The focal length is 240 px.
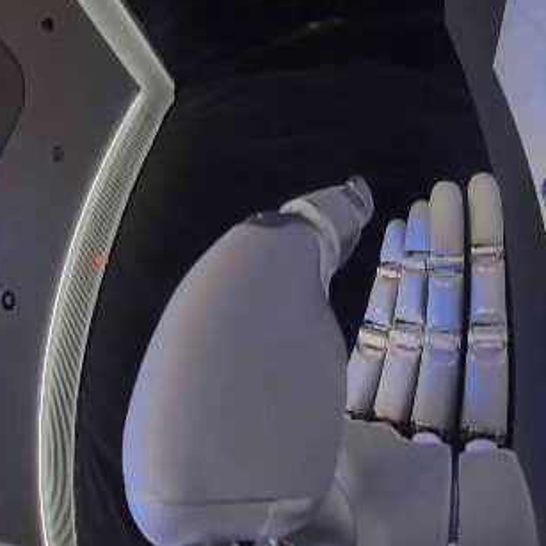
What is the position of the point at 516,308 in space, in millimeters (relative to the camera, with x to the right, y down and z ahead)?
(319, 38, 208)

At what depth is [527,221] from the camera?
0.180m

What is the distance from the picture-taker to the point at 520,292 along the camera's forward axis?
20.0 cm

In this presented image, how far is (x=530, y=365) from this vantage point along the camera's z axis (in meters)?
0.163

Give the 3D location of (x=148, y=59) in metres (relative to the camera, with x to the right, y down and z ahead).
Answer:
(-0.921, -1.161, 1.345)

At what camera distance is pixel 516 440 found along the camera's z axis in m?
0.166

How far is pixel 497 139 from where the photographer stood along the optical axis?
249 millimetres

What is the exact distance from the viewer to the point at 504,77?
0.187 m

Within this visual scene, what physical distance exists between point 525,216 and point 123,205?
161.5 centimetres

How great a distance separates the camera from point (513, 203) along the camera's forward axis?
0.216 m

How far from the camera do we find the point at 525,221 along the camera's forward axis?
18.5 centimetres

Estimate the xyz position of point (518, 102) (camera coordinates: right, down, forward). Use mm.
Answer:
(293, -179, 164)

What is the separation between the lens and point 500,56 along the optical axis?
182mm
